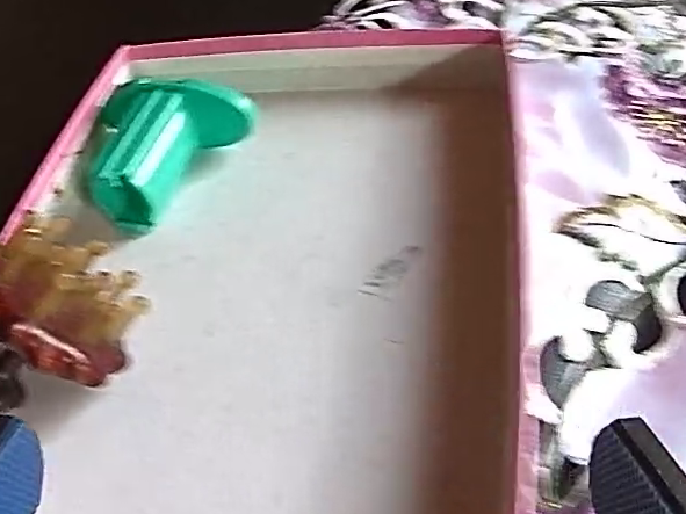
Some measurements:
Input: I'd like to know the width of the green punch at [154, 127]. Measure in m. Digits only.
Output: 0.068
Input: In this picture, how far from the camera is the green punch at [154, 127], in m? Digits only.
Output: 0.282
